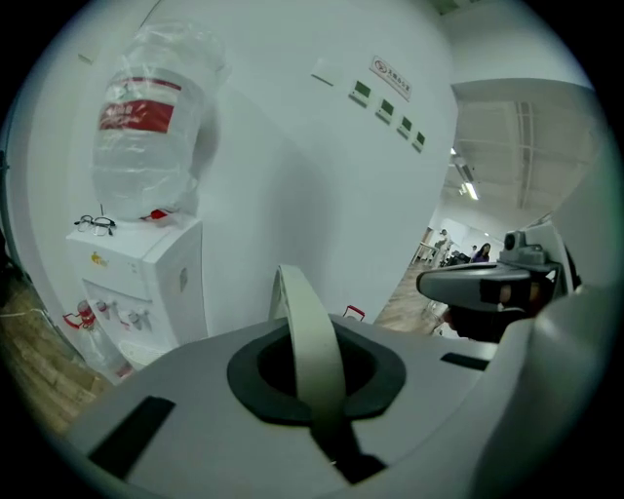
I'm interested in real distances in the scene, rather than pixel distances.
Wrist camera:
I'd like to know the distance between the spot at pixel (219, 268) and the spot at pixel (204, 134). Tell me briefly.
Answer:
Approximately 42.9 cm.
I'd like to know the distance between the spot at pixel (199, 327) and the spot at pixel (389, 276). Tell me briefly.
Answer:
Approximately 100.3 cm.
I'd like to know the distance between the spot at pixel (268, 149) and the spot at pixel (293, 196). Tell me briefly.
Answer:
Approximately 16.2 cm.
What distance is the spot at pixel (389, 276) from the camera at? Answer in a sentence.
Answer:
The spot at pixel (389, 276) sits about 84.1 cm away.
Okay, how far behind the spot at pixel (204, 134) does the spot at pixel (199, 327) sit? Tell me briefly.
Answer:
Estimated 14.8 cm.
Is the spot at pixel (331, 208) more than 72 cm from where the picture was taken? Write 1 for yes and 0 for no.
Answer:
0
